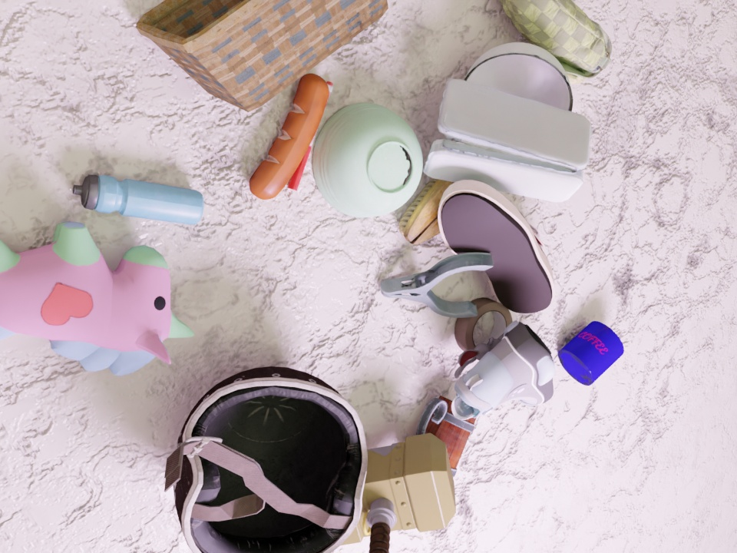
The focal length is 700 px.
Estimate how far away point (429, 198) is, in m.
0.98
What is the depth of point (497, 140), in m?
0.89
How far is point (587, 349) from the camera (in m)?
1.21
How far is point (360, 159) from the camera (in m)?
0.87
